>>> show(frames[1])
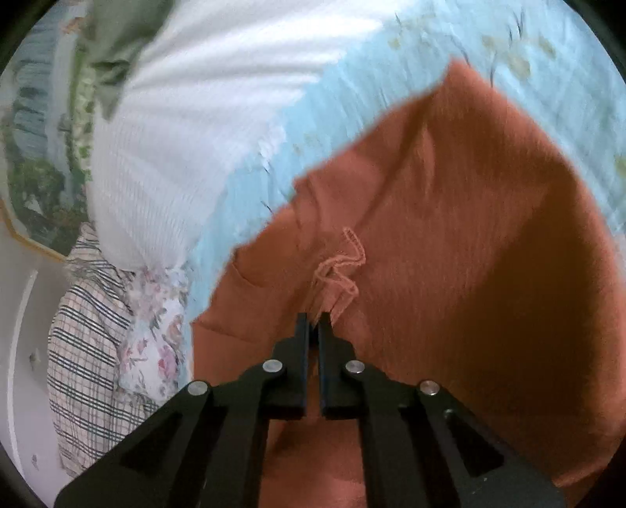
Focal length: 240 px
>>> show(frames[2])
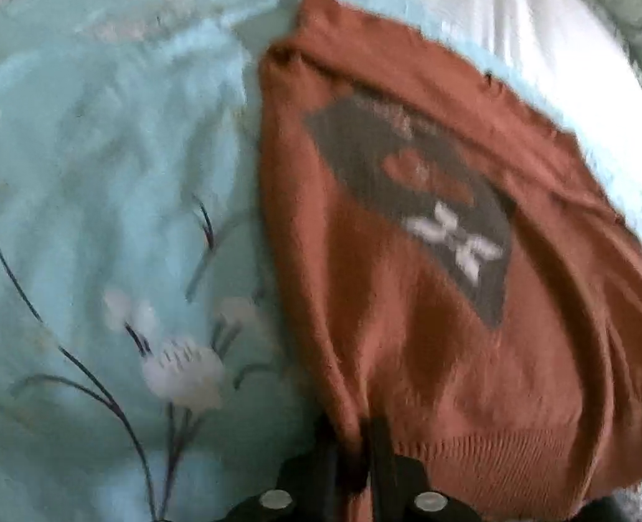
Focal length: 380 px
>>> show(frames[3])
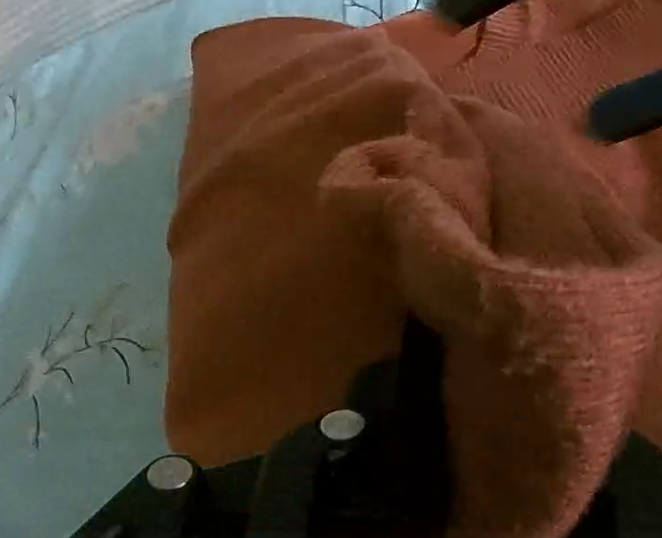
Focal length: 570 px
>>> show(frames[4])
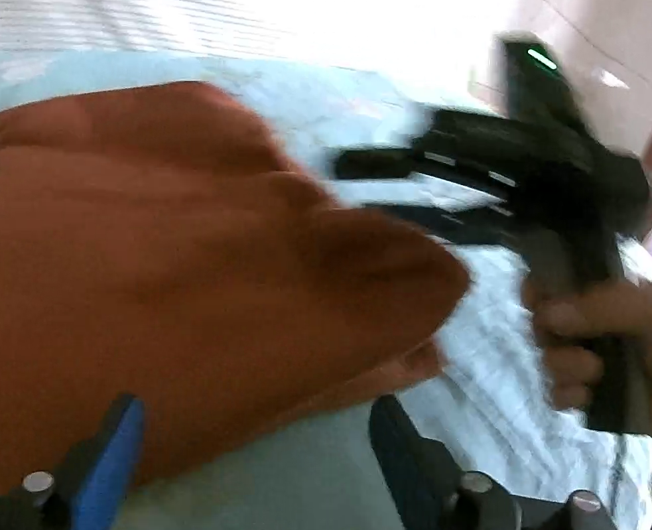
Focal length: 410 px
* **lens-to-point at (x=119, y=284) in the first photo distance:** 61.2cm
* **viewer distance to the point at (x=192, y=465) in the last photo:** 17.2cm
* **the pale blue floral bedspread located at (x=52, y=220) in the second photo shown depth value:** 12.7cm
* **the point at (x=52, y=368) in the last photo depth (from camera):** 16.3cm
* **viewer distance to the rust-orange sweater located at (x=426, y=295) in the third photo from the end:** 16.8cm
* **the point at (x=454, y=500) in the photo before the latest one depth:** 8.8cm
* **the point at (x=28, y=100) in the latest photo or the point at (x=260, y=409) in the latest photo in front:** The point at (x=260, y=409) in the latest photo
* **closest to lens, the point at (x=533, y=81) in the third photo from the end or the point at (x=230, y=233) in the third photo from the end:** The point at (x=230, y=233) in the third photo from the end
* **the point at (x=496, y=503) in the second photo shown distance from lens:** 12.3cm
